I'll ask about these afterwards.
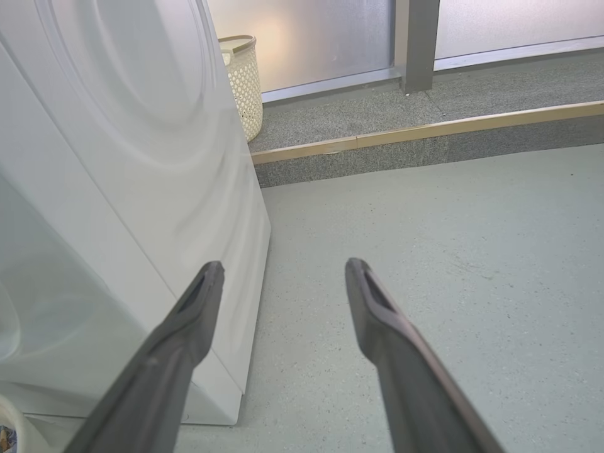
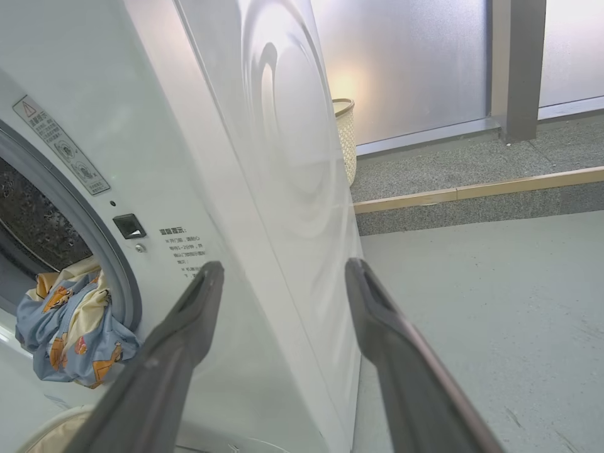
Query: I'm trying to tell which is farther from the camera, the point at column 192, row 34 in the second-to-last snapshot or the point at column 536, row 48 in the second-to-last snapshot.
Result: The point at column 536, row 48 in the second-to-last snapshot.
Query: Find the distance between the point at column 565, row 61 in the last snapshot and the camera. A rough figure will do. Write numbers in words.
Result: Nine hundred thirty-seven millimetres.
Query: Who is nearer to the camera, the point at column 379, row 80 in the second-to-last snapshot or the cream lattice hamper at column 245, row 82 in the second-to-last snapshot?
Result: The cream lattice hamper at column 245, row 82 in the second-to-last snapshot.
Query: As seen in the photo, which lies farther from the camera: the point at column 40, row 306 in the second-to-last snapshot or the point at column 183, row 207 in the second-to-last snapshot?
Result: The point at column 183, row 207 in the second-to-last snapshot.
